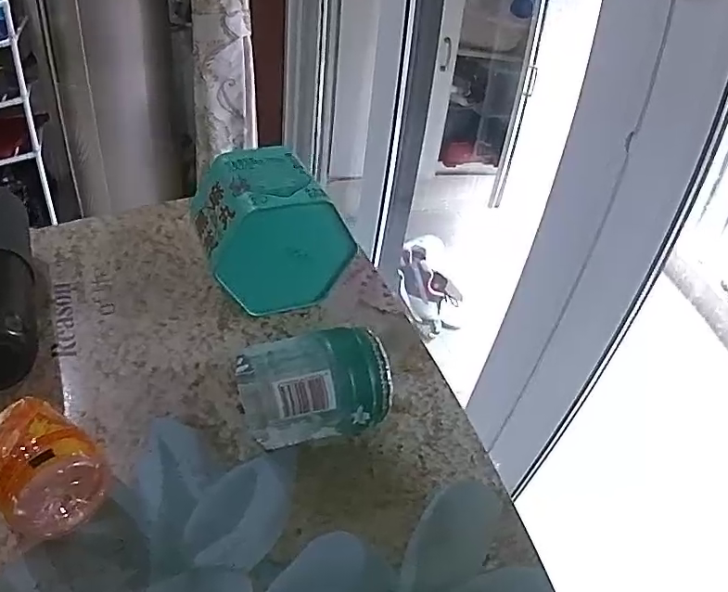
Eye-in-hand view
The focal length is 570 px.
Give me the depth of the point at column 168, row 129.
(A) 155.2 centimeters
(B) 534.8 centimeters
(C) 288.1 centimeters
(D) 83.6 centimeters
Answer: (A)
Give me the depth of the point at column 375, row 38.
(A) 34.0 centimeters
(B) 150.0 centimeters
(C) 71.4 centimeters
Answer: (B)
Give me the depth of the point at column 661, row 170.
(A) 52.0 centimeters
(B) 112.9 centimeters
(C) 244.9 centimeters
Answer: (A)
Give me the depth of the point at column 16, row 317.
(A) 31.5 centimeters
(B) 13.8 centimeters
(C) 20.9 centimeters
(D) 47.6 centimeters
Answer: (A)
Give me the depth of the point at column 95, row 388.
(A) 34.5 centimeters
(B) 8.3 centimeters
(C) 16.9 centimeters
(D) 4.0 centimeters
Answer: (A)
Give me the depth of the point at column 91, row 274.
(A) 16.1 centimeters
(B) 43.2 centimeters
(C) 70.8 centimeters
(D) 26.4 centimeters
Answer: (B)
